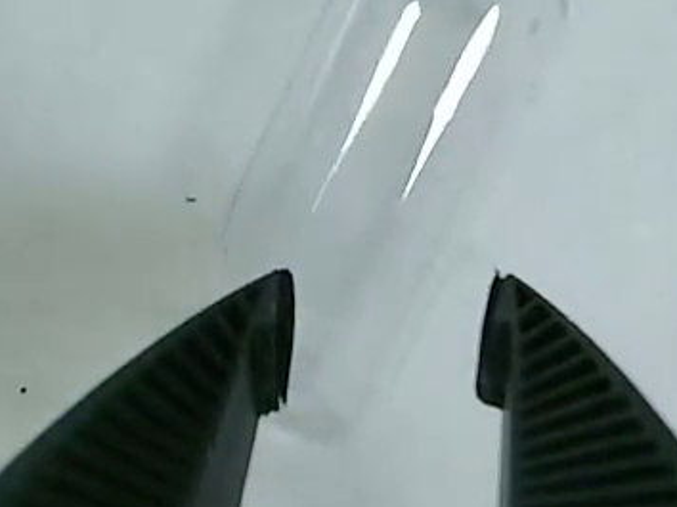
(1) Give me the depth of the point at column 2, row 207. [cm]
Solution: 18.4 centimeters
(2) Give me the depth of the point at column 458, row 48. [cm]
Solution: 18.5 centimeters
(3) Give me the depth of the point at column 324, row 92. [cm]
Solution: 18.4 centimeters
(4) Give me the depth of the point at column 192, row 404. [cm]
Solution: 10.8 centimeters
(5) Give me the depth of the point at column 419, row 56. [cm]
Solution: 18.5 centimeters
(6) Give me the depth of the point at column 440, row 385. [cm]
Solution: 19.5 centimeters
